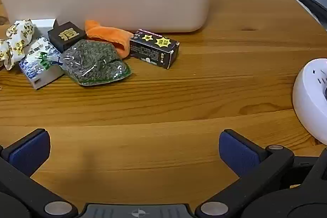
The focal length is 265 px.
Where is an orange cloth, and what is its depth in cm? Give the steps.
Pixel: (109, 34)
Endpoints: (85, 32), (129, 46)
Apparent size = √((129 − 85)² + (46 − 32)²) = 46 px
True size ≈ 5.5 cm
Distance = focal length × true size / apparent size = 265 × 5.5 / 46 = 31.7 cm
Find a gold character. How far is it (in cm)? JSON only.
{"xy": [67, 34], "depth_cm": 29.5}
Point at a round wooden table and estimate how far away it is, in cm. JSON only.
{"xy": [175, 105], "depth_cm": 25.8}
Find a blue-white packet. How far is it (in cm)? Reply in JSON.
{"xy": [39, 66], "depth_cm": 26.8}
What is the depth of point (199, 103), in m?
0.260
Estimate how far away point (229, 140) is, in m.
0.121
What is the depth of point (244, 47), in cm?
32.9
